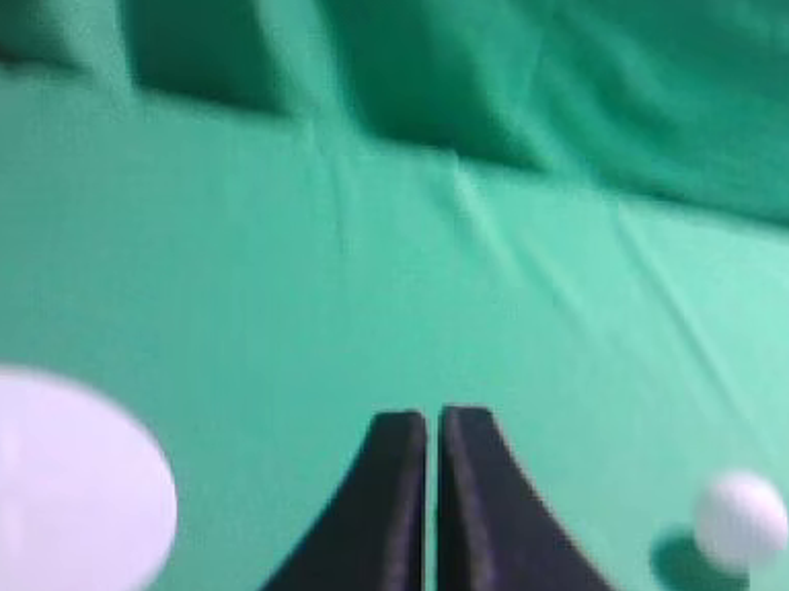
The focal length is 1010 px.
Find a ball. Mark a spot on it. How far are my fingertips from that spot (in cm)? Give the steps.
Where the fingertips would meet: pixel (440, 486), depth ~ 12.0 cm
Ball: pixel (742, 526), depth ~ 41.9 cm
Forward = object depth - fingertip depth = 41.9 - 12.0 = 29.9 cm
Right of the fingertips ~ 13.0 cm
Down from the fingertips ~ 9.4 cm
Straight-line distance = sqrt(forward**2 + right**2 + down**2) = sqrt(29.9**2 + 13.0**2 + 9.4**2) = 33.9 cm
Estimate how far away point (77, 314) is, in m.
0.463
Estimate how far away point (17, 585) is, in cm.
32.3
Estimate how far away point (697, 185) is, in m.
0.832
